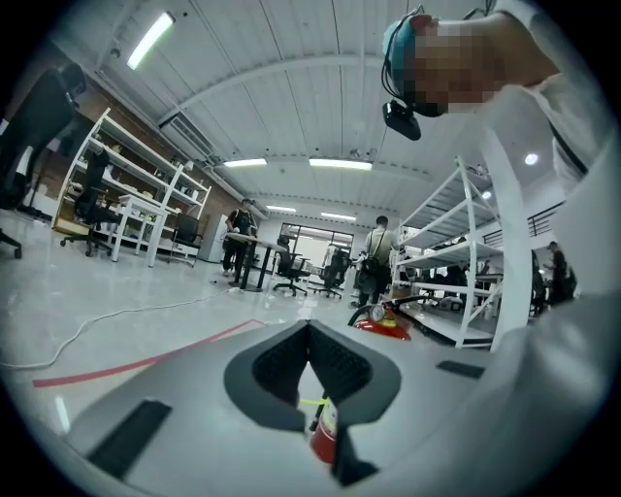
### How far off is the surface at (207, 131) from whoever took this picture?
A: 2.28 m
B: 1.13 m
A: 2.28 m

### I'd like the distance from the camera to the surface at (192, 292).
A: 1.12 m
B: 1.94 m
A: 1.12 m

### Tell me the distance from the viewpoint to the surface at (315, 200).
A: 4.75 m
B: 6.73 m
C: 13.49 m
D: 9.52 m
A: 4.75 m

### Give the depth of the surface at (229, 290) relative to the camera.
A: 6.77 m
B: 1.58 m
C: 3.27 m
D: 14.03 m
B: 1.58 m

